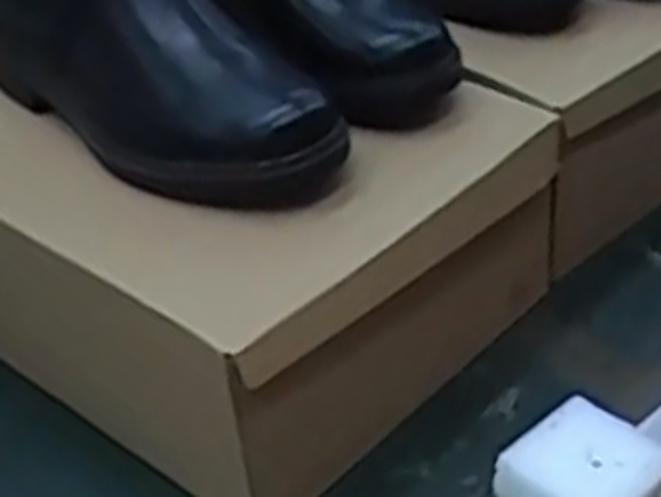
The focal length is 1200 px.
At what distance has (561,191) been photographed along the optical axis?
0.722 metres

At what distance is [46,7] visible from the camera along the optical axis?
2.241ft

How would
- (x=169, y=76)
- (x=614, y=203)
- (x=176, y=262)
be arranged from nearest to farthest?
(x=176, y=262) → (x=169, y=76) → (x=614, y=203)

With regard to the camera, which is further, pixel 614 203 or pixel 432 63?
pixel 614 203

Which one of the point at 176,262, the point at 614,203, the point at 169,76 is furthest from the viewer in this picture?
the point at 614,203

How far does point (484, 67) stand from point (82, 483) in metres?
0.328

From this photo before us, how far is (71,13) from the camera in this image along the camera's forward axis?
0.675 m

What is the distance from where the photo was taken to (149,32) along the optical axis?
2.142 ft

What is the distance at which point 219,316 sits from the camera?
1.824ft

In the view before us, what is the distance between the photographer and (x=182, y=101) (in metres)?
0.647

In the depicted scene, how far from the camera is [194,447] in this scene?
0.637 metres

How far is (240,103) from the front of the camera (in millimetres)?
632

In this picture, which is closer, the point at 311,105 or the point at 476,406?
the point at 311,105

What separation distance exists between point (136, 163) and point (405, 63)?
153mm

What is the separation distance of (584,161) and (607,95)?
0.043 m

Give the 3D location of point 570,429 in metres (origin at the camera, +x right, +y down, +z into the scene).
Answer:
(0.118, 0.089, 0.585)

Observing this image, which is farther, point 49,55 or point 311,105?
point 49,55

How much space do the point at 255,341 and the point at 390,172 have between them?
0.485 ft

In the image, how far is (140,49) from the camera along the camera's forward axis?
25.80 inches

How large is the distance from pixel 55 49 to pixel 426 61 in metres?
0.205

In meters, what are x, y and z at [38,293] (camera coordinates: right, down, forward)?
(-0.152, 0.024, 0.650)

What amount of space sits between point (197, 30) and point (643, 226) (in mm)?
333

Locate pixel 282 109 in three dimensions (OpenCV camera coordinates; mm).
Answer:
(-24, -71, 620)
